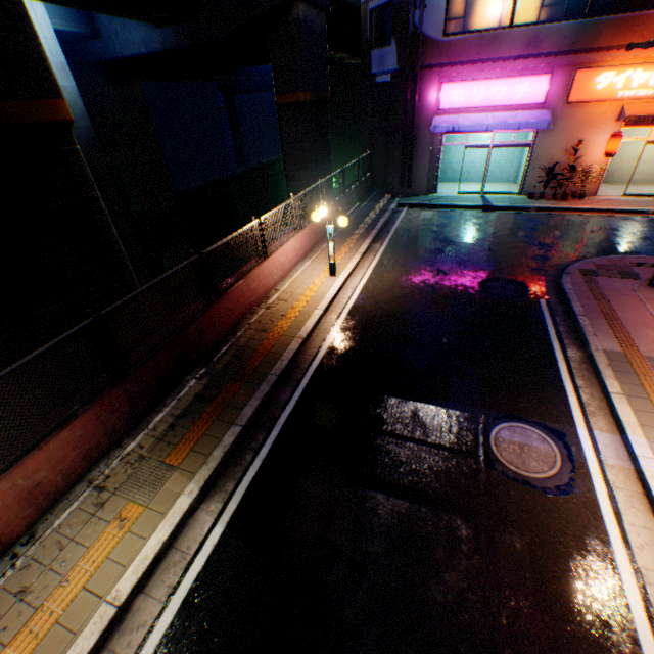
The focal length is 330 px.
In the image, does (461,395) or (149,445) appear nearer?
(149,445)

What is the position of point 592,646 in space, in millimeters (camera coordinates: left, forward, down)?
(-2857, 3523, 3441)

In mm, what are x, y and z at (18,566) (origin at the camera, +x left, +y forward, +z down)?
(4074, 4324, 3169)

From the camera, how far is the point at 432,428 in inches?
233

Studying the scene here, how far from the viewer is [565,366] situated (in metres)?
7.01

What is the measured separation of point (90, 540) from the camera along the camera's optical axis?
4539mm

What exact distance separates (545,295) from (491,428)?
5.57m

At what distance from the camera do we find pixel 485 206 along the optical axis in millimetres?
16266

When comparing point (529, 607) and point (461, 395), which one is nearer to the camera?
point (529, 607)

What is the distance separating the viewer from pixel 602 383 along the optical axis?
634 centimetres

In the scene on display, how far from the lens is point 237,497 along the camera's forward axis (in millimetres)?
5121

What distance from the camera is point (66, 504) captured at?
4965mm

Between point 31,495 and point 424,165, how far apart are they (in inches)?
771

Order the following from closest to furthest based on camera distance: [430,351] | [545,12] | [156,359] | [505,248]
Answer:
[156,359]
[430,351]
[505,248]
[545,12]

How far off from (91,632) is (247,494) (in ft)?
7.19

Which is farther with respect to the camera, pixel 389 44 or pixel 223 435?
pixel 389 44

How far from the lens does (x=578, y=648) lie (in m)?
3.52

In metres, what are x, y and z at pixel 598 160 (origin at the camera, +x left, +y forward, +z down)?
(-12.74, 15.36, -7.80)

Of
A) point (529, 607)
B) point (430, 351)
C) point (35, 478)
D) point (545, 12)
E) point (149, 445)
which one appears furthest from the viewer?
point (545, 12)

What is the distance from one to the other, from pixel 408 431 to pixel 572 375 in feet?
12.5

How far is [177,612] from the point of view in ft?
13.1

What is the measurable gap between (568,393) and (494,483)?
277cm

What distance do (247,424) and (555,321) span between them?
25.9 feet
